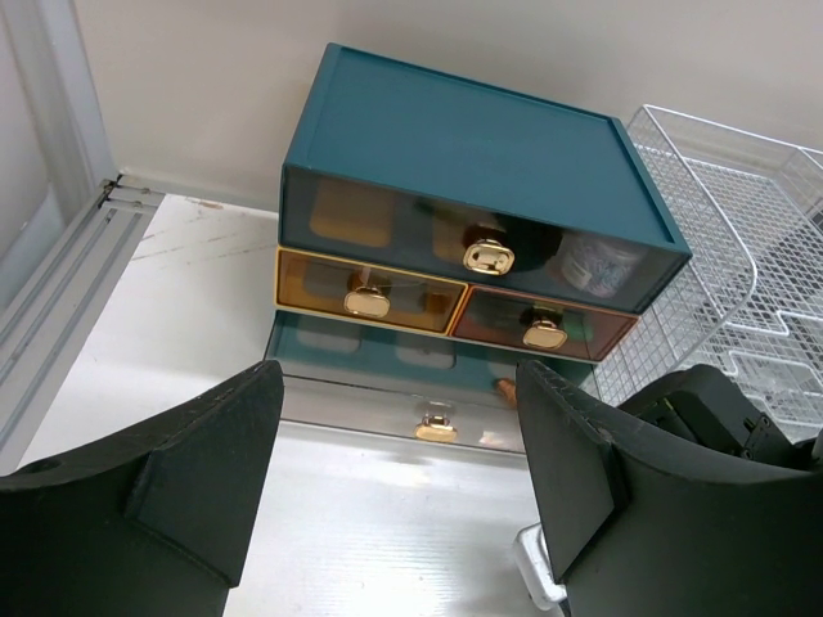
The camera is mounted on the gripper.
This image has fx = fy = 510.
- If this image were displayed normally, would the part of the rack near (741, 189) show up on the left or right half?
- Right
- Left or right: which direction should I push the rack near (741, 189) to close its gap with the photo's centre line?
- Left
